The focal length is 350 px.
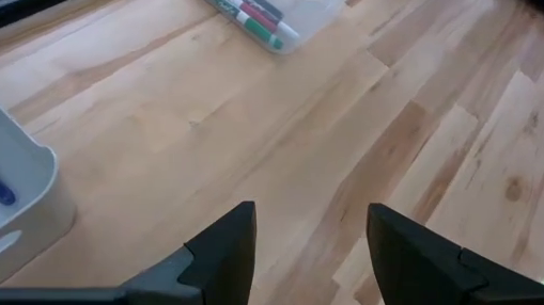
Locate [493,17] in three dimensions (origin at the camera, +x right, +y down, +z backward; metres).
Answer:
(0.347, -0.212, -0.529)

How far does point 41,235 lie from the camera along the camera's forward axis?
0.226 meters

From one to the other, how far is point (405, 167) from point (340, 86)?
0.113 m

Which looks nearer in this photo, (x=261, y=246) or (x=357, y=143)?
(x=261, y=246)

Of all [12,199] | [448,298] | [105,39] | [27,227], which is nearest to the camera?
[448,298]

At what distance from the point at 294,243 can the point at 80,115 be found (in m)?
0.212

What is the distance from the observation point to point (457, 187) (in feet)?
1.181

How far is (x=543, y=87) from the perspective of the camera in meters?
0.477

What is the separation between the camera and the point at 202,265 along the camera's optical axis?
65mm

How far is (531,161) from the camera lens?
0.404m

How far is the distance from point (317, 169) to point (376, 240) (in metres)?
0.235

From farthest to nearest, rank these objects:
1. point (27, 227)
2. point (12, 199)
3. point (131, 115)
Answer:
point (131, 115)
point (12, 199)
point (27, 227)

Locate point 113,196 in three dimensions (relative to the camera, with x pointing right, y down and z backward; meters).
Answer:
(-0.124, 0.035, -0.276)

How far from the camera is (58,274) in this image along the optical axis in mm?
243

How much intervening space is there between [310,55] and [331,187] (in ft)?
0.524

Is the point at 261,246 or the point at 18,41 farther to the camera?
the point at 18,41

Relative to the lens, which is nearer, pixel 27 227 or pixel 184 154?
pixel 27 227

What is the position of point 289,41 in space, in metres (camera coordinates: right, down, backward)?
(0.019, -0.123, -0.385)

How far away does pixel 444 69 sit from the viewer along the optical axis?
44.3 cm

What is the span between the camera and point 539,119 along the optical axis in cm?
44.3

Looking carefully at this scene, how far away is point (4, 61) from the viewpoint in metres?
0.306

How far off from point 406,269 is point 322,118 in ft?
0.946

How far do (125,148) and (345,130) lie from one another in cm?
21.1
